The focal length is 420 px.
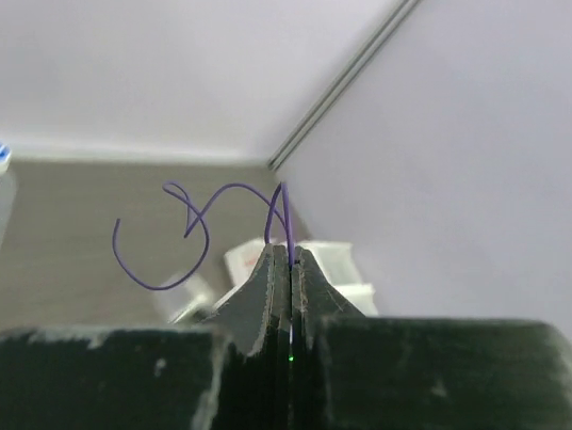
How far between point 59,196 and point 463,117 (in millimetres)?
772

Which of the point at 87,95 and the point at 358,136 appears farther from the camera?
the point at 358,136

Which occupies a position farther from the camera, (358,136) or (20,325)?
(358,136)

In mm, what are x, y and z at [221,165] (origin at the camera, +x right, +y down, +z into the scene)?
(-158, -120, 1027)

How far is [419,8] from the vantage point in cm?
87.9

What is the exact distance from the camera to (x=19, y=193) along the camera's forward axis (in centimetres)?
67.4

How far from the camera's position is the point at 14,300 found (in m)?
0.575

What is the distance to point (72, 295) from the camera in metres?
0.624

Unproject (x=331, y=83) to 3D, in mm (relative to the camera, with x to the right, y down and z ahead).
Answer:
(114, -325, 1025)

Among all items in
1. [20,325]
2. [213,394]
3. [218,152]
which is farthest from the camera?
[218,152]

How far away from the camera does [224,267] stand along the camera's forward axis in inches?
32.58

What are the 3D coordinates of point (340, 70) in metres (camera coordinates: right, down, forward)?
(0.132, -0.350, 1.004)

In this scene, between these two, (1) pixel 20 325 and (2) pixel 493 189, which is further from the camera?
(2) pixel 493 189

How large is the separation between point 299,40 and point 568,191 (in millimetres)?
587

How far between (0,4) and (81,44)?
11.3cm

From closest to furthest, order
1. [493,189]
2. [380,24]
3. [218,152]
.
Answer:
[493,189]
[380,24]
[218,152]

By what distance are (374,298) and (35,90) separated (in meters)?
0.807

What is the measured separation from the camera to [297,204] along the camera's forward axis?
1157 mm

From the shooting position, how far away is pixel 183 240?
31.99 inches

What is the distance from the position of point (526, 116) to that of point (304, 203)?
57.5 centimetres

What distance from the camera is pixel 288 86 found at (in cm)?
96.4

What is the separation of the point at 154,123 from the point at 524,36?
73.0 cm

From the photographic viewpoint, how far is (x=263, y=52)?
0.838 meters
